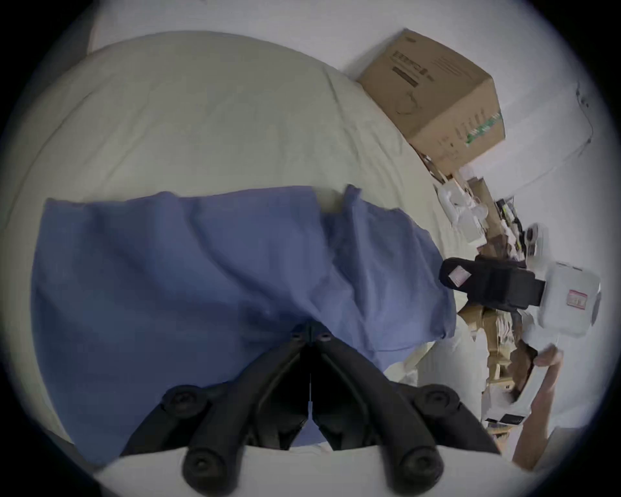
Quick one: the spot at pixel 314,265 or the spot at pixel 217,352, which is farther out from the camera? From the camera's viewpoint, the farther of the spot at pixel 217,352 and the spot at pixel 314,265 is the spot at pixel 314,265.
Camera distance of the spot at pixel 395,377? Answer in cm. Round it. The spot at pixel 395,377 is at a depth of 16 cm.
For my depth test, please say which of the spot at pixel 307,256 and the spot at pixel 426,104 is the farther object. Of the spot at pixel 307,256 and the spot at pixel 426,104, the more remote from the camera is the spot at pixel 426,104.
